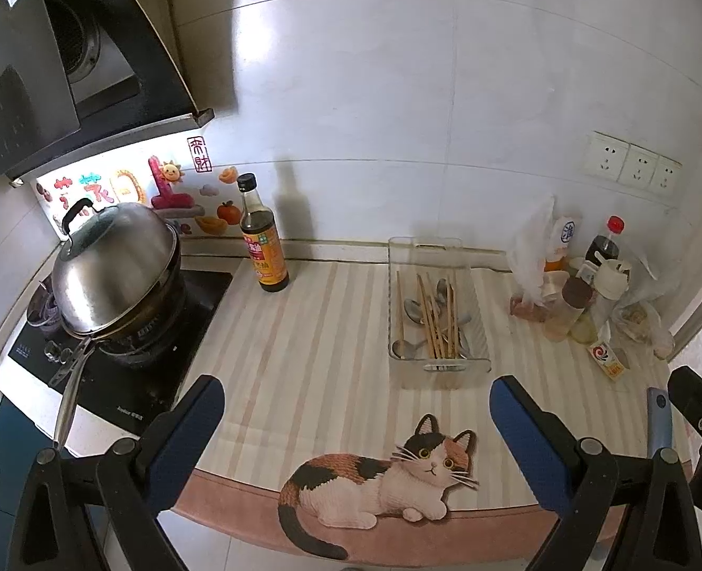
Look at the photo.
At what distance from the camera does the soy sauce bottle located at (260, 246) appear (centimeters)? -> 54.0 cm.
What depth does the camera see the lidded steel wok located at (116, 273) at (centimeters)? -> 40.8 cm.
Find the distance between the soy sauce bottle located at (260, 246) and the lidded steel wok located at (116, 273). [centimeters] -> 25.4 cm.
